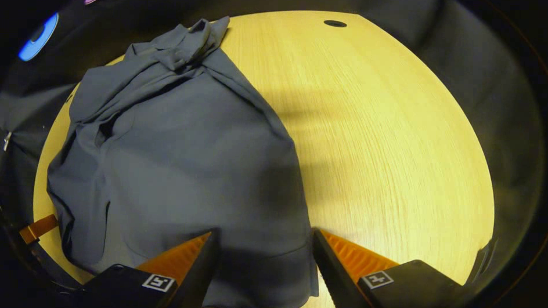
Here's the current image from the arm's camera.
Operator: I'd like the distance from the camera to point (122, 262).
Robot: approx. 11.8 cm
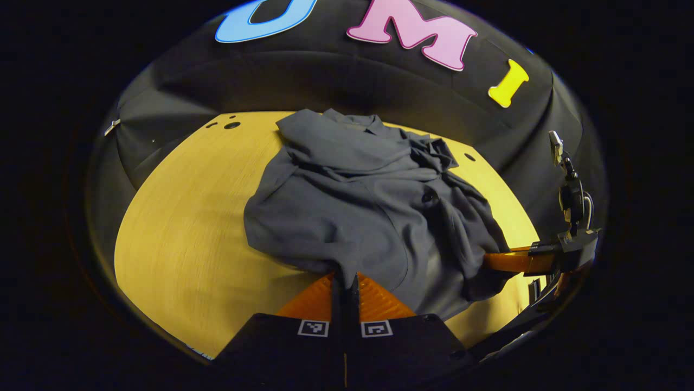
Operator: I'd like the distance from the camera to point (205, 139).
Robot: approx. 33.7 cm
